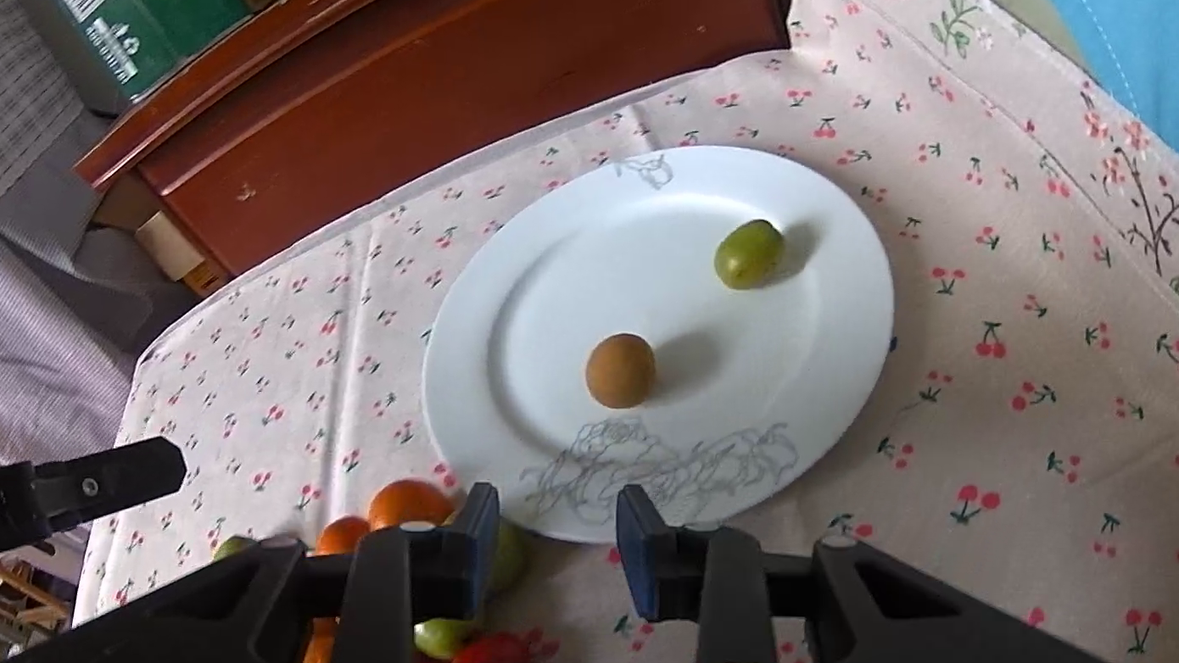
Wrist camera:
### Which would turn out longer in real life, the white plate located at x=764, y=375 or the green fruit located at x=751, y=253?
white plate

### In terms of width, is the brown fruit located at x=618, y=371 larger than 5 centimeters?
no

### Which way along the image's horizontal axis does the orange fruit located at x=406, y=501 need to go to meet the brown fruit located at x=618, y=371? Reply with left or right.
right

### Vertical direction only, in the image: which way is the orange fruit located at x=406, y=501 from the white plate located at x=764, y=375, up or down?
down

### left or right: which way does the green fruit located at x=751, y=253 go to reach the orange fruit located at x=406, y=501?
left

